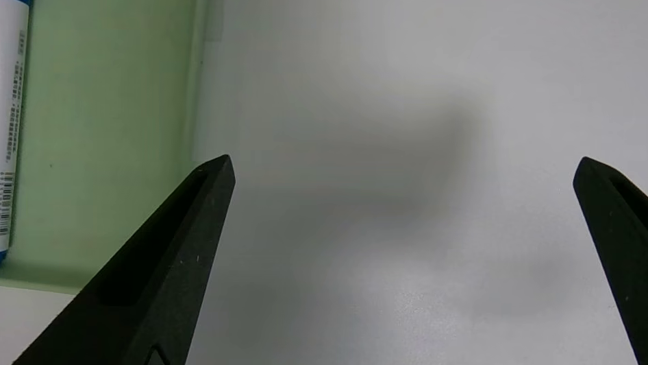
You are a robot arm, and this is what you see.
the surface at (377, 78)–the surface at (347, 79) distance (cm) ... 1.3
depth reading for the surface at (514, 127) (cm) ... 19.6
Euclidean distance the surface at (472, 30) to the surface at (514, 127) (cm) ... 4.8
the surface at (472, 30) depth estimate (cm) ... 19.9
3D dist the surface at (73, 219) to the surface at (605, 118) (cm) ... 24.0
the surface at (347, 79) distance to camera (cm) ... 19.9
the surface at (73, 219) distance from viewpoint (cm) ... 19.9
